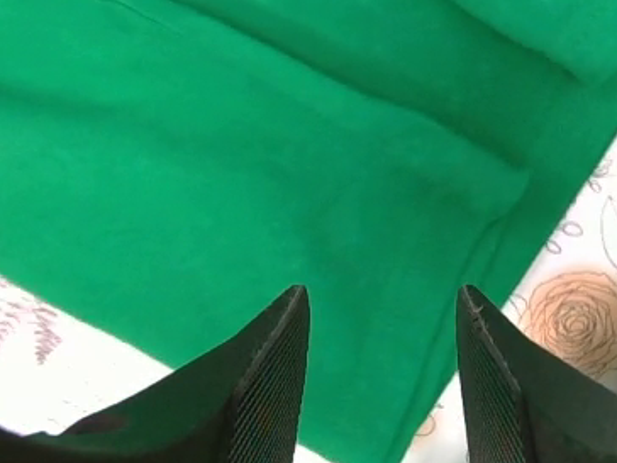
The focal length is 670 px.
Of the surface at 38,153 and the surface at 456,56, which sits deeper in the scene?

surface at 38,153

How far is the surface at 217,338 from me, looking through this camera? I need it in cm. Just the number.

23.6

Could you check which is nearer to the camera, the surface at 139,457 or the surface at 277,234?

surface at 139,457

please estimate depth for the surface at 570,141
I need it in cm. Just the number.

19.7

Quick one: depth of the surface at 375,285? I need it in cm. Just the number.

22.1

